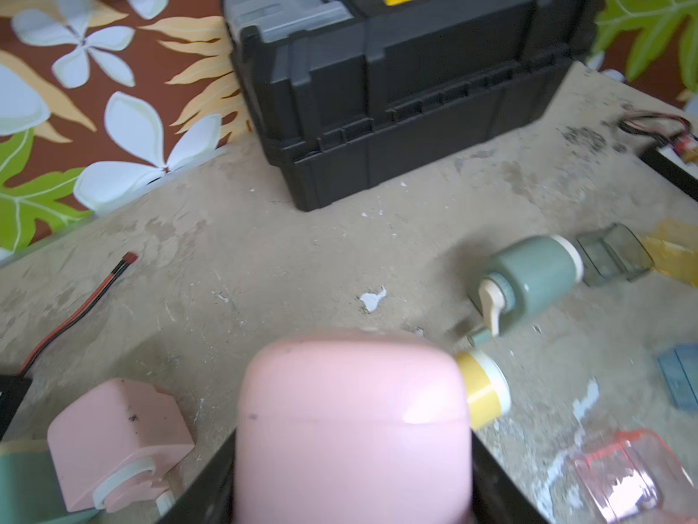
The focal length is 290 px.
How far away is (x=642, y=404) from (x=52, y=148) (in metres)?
0.694

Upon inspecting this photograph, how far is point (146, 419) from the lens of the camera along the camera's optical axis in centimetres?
22.7

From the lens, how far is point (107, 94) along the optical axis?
37.2 cm

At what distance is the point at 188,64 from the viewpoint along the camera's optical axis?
400mm

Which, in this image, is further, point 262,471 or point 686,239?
point 686,239

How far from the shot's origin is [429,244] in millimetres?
351

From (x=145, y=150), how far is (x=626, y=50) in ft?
2.671

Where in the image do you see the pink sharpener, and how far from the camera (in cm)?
[352, 421], 6.0 cm

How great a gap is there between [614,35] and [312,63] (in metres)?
0.600

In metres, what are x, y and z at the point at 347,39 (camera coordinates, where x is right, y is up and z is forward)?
(-0.001, 0.179, 0.249)

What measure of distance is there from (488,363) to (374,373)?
17.3cm

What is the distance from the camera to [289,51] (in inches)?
9.61

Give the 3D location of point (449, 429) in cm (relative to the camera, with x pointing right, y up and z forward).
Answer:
(2.2, -3.4, 6.3)

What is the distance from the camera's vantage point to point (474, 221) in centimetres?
36.1

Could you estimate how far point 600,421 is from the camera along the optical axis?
25.3 centimetres

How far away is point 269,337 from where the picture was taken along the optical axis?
0.314 m

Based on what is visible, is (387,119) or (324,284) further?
(324,284)

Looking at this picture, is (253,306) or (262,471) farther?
(253,306)
